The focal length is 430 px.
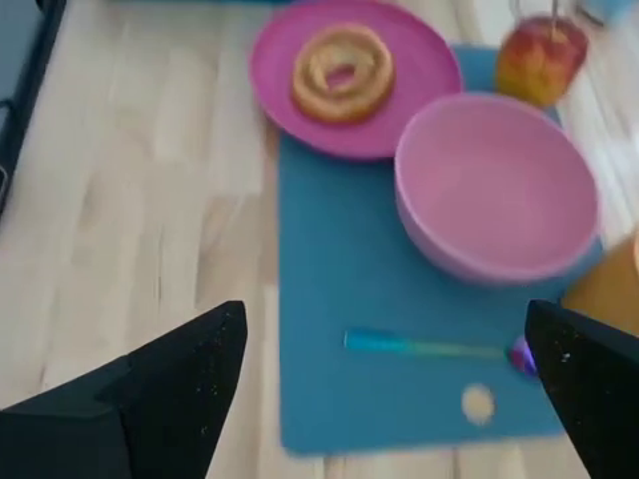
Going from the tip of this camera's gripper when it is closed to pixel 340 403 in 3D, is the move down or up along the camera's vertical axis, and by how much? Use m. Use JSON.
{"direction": "down", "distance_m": 0.092}

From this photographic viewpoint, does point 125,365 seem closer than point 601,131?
Yes

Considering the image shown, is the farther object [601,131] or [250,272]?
[601,131]

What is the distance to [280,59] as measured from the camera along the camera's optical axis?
397 millimetres

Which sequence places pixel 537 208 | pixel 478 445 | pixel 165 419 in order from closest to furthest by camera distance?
pixel 165 419
pixel 478 445
pixel 537 208

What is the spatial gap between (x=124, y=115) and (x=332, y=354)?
0.882ft

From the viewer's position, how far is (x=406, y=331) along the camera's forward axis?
315 millimetres

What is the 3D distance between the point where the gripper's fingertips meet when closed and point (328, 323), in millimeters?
212

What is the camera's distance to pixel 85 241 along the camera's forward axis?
0.333 m

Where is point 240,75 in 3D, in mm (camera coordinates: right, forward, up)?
(-73, 410, 153)

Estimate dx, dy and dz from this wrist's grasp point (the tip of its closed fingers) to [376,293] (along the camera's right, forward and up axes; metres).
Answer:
(0.025, 0.219, -0.022)

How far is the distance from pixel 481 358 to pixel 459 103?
19.3 centimetres

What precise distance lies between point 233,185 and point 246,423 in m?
0.183

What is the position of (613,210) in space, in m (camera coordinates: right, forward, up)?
(0.269, 0.374, 0.026)

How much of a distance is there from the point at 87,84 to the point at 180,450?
0.404 m

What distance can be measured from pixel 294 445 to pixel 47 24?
433mm

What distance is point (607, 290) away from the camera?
25.8cm

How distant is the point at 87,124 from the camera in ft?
1.235

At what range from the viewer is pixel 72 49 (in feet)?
1.344

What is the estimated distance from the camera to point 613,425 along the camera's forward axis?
73mm

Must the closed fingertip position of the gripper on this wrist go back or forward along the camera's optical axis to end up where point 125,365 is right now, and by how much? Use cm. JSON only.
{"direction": "back", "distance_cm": 3.6}

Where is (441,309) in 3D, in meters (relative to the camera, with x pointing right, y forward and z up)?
(0.093, 0.324, -0.053)

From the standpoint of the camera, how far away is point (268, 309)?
12.53 inches

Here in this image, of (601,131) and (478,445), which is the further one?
(601,131)

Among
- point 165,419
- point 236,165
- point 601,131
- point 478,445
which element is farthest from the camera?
point 601,131

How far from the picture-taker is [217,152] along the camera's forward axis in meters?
0.372

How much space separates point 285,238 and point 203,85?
0.172 metres
